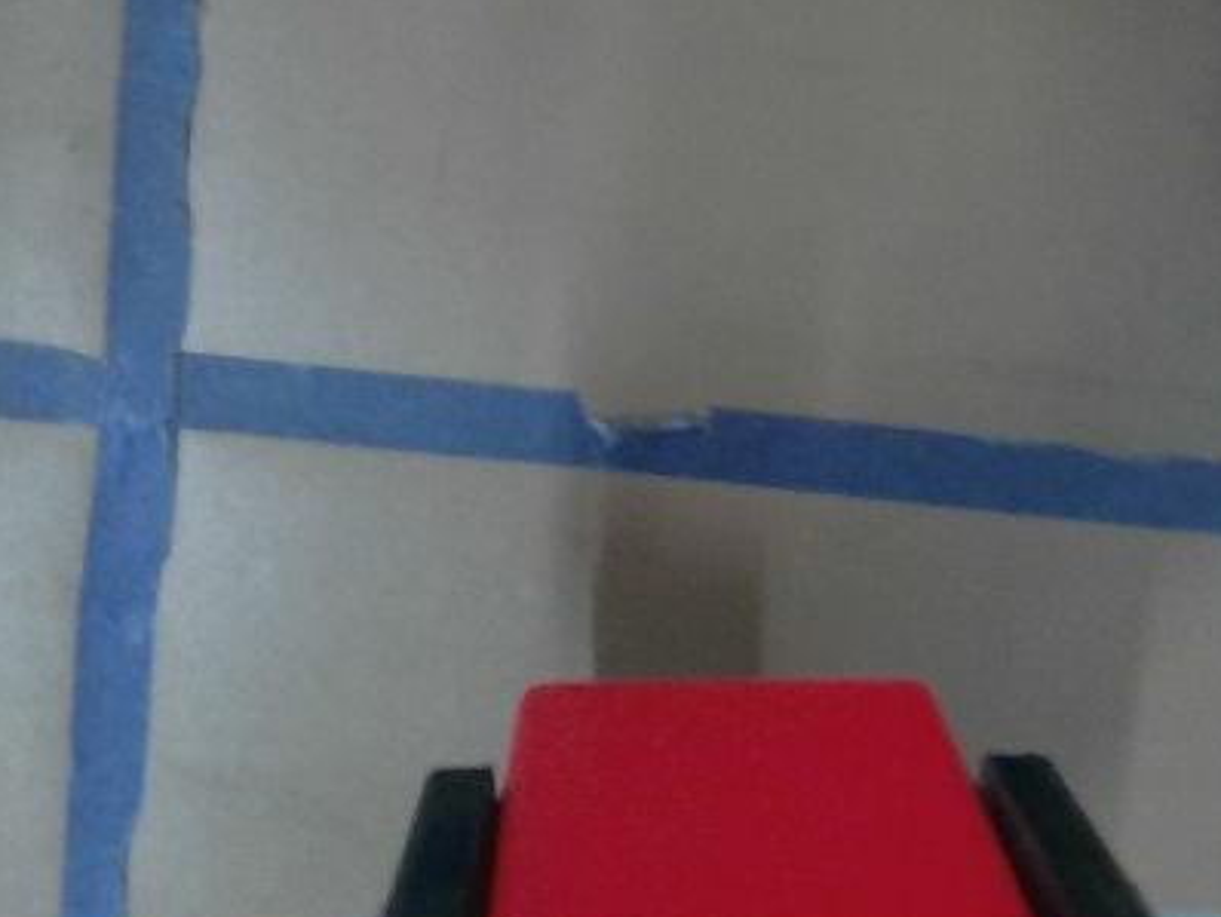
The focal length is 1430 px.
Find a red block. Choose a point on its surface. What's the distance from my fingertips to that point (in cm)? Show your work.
Where the fingertips would meet: pixel (733, 838), depth ≈ 16.0 cm
Red block: pixel (750, 869), depth ≈ 12.8 cm
Ahead = object depth - fingertip depth = 12.8 - 16.0 = -3.2 cm
Right of the fingertips ≈ -0.1 cm
Down from the fingertips ≈ -0.9 cm
Total distance = √(ahead² + right² + down²) = √((-3.2)² + (-0.1)² + (-0.9)²) = 3.3 cm
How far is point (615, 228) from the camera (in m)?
0.175
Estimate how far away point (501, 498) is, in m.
0.181
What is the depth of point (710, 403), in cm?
17.9
